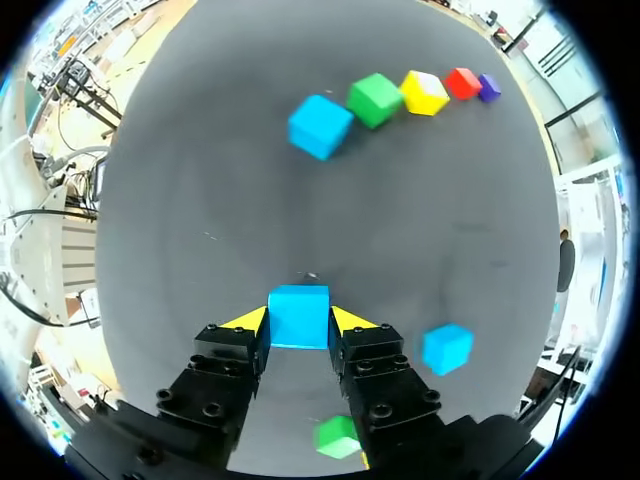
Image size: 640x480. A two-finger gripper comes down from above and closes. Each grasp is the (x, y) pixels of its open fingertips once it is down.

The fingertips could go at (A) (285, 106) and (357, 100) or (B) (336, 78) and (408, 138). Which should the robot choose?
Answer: B

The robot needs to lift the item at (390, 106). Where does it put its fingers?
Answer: [[334, 80], [410, 134]]

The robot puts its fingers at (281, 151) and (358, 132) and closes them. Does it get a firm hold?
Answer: Yes

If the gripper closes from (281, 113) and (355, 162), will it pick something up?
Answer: Yes

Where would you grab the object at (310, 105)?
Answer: [[289, 116], [351, 153]]

